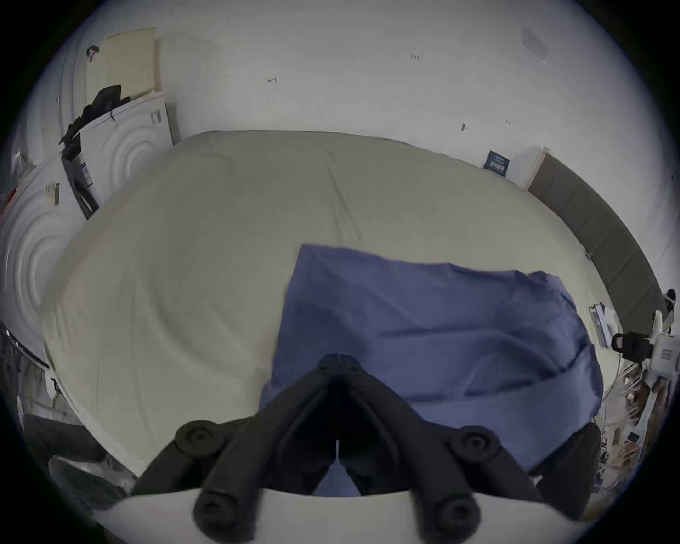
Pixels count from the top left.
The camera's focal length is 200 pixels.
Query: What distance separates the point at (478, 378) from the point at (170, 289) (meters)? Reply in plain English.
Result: The straight-line distance between the point at (478, 378) and the point at (170, 289) is 0.408 meters.
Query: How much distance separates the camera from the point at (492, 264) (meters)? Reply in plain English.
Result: The camera sees the point at (492, 264) at a depth of 0.308 meters.
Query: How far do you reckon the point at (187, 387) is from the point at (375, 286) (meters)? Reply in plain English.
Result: Between the point at (187, 387) and the point at (375, 286), the distance is 0.246 meters.
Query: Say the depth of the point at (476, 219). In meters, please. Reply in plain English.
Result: From the viewpoint of this photo, the point at (476, 219) is 0.404 meters away.
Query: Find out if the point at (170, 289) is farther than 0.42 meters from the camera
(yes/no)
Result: No.
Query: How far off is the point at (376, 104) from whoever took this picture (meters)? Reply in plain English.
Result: The camera is separated from the point at (376, 104) by 0.714 meters.
